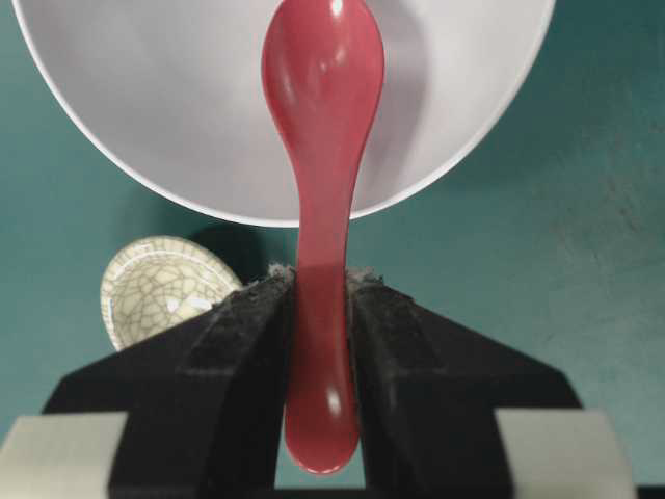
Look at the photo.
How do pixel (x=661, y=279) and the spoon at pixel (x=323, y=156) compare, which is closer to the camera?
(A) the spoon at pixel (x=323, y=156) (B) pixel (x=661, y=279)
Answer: (A)
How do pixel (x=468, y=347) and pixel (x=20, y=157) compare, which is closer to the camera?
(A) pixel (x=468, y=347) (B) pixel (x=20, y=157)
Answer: (A)
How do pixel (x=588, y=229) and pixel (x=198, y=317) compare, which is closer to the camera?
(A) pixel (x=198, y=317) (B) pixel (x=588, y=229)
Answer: (A)
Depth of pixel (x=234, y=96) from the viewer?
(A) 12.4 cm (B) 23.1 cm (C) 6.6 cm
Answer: (B)
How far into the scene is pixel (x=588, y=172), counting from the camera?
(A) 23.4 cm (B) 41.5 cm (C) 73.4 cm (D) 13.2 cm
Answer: (A)
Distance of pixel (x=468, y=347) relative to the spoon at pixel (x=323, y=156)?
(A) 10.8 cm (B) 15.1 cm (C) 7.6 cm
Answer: (C)
